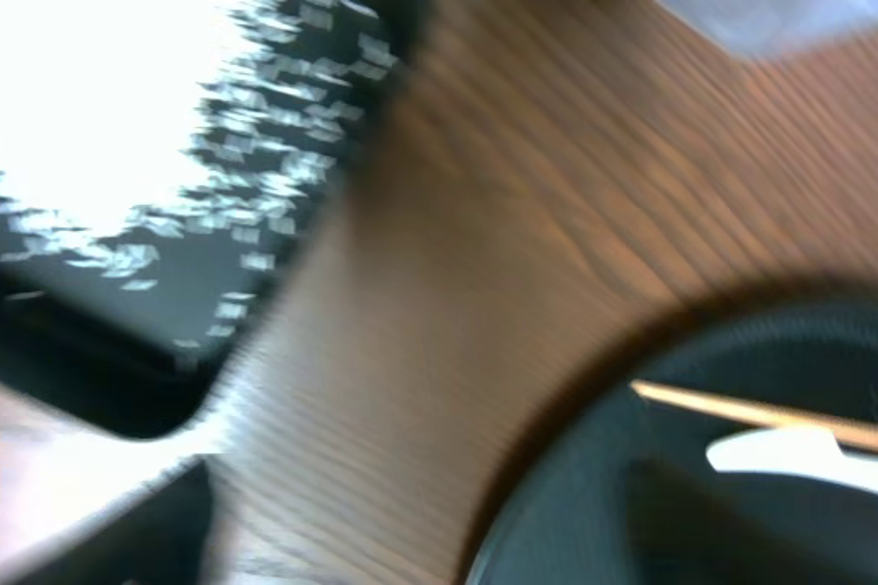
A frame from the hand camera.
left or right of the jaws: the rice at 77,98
Left.
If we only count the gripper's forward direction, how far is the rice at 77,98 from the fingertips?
0.127 meters.
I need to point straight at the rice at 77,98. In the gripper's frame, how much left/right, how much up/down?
Left by 0.123 meters / up by 0.053 meters.
